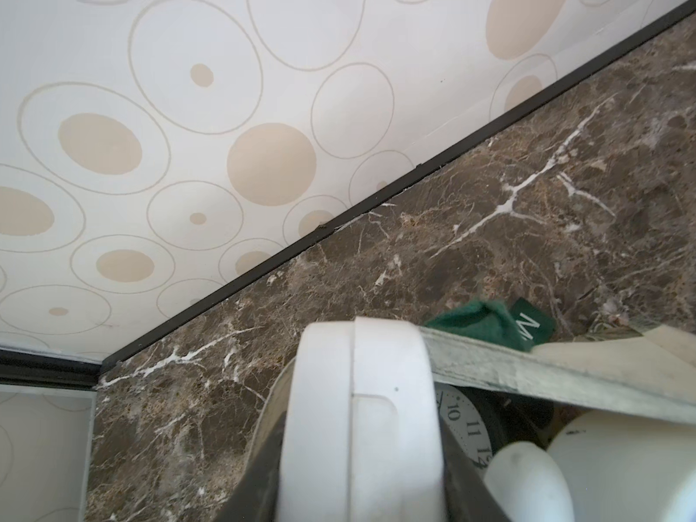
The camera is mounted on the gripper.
**The point at (95, 83) and the point at (454, 232): which is further from the camera?
(A) the point at (454, 232) (B) the point at (95, 83)**
(A)

**What depth would a depth sensor at the camera report for the point at (133, 144)?
(A) 626mm (B) 1375mm (C) 285mm**
(C)

**How far does the point at (371, 391) lie from the point of view of this shot?
(A) 114mm (B) 175mm (C) 49mm (D) 75mm**
(D)

**Camera-wise, the point at (58, 200) or the point at (684, 222), which is closer?
(A) the point at (684, 222) (B) the point at (58, 200)**
(A)

**How far does the camera sit from the point at (194, 128)?
(A) 294mm (B) 159mm (C) 87mm**
(A)

